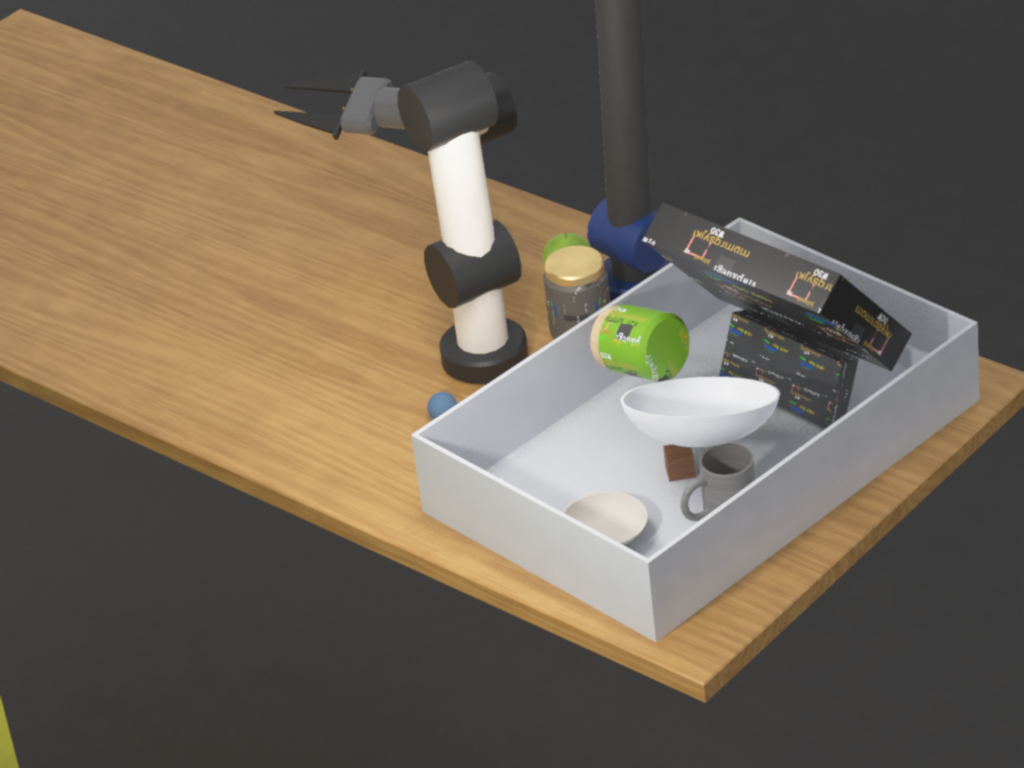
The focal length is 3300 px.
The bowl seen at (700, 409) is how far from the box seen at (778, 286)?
0.21 meters.
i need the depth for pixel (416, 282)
4.54 meters.
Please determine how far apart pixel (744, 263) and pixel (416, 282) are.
0.65 meters.
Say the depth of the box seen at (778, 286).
4.00 meters.
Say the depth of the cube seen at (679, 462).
4.10 meters.
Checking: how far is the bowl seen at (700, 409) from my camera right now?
4.12 meters.
